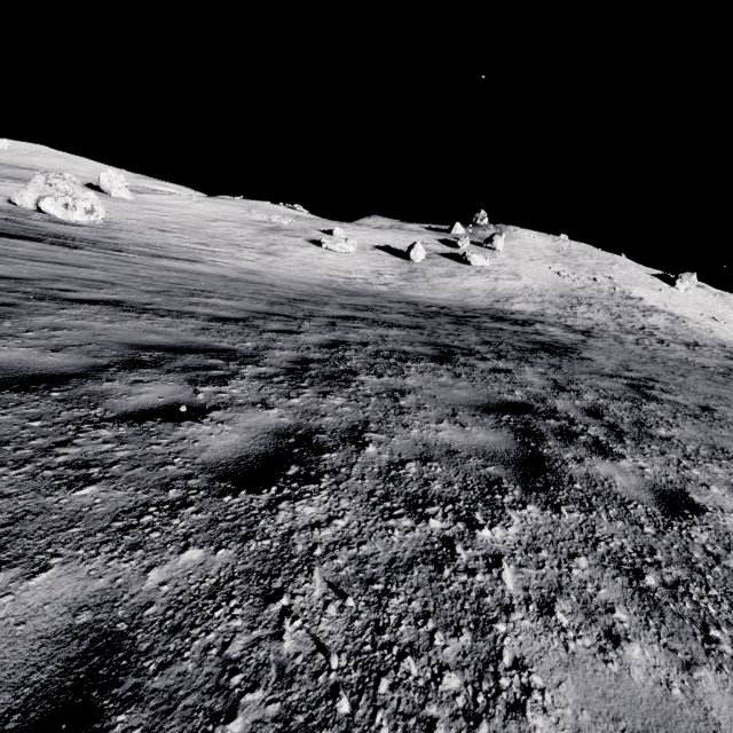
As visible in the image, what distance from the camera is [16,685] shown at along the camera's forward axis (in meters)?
1.05

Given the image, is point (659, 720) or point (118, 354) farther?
point (118, 354)

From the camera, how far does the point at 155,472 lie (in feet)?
6.88

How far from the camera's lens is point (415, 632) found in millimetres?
1442

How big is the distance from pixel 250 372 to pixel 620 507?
3.64 meters

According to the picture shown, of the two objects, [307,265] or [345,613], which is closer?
[345,613]

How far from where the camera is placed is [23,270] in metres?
7.89

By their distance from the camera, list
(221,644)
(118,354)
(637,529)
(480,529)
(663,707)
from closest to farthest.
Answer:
(221,644) → (663,707) → (480,529) → (637,529) → (118,354)

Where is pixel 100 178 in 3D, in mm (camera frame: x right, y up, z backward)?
(-26633, 18844, -36656)

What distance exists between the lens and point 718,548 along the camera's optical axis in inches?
96.7

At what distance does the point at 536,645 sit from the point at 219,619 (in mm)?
1258

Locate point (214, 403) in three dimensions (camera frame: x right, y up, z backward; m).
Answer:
(-1.31, -0.32, -3.16)

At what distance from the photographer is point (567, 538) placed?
2230 mm

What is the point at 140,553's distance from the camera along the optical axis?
1.55 meters

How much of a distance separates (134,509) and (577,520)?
265 centimetres

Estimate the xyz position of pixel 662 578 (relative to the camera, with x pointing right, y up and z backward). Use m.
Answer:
(1.65, -1.18, -2.04)

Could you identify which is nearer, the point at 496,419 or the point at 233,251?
the point at 496,419

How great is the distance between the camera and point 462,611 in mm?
1583

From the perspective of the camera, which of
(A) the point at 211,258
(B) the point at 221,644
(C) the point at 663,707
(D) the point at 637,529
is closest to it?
(B) the point at 221,644

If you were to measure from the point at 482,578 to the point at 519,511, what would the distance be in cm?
78

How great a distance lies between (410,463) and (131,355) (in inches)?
126

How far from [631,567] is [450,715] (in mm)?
1528

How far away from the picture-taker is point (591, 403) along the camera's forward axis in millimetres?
5773
